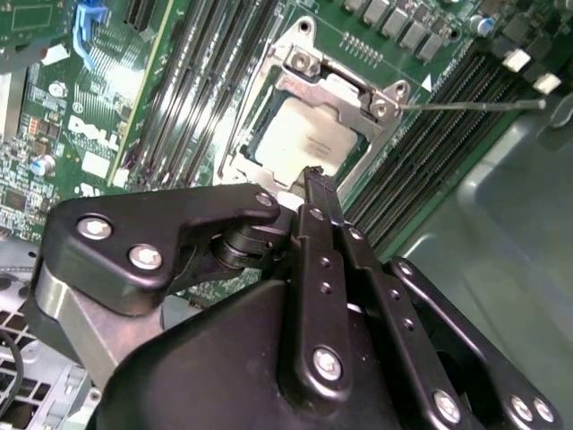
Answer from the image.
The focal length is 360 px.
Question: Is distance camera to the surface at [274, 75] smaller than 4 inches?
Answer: no

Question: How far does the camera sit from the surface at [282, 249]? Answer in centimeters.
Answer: 11.8 centimeters

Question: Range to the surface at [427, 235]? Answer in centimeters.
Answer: 21.3 centimeters

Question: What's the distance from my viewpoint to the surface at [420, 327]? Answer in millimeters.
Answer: 89 millimeters

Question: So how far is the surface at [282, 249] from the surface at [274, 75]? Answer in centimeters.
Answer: 9.4 centimeters

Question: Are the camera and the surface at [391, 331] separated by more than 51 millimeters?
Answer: yes

